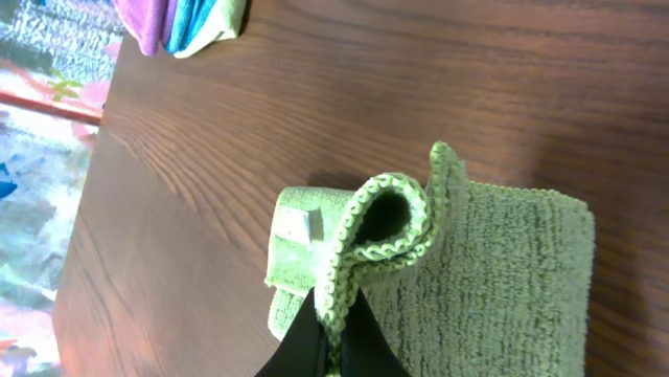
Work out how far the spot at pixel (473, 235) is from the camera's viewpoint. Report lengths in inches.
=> 4.5 inches
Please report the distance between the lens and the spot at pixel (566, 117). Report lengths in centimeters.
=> 15.2 centimeters
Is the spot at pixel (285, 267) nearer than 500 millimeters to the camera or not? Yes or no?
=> yes
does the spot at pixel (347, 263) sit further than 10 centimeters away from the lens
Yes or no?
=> no
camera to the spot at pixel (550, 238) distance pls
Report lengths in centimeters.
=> 11.7 centimeters
